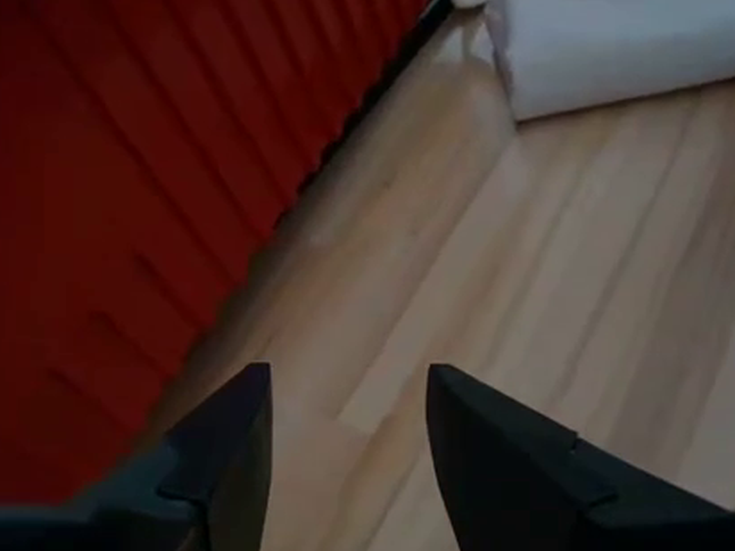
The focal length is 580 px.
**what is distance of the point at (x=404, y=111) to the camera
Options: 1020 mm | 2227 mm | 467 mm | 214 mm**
467 mm

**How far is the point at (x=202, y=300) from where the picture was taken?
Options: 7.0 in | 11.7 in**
11.7 in

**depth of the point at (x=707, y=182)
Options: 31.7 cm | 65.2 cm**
31.7 cm

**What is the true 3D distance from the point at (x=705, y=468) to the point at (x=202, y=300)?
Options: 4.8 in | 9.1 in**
9.1 in

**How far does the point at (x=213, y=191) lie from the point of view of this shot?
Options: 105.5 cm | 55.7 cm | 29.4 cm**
29.4 cm

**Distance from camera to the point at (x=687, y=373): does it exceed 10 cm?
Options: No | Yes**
Yes

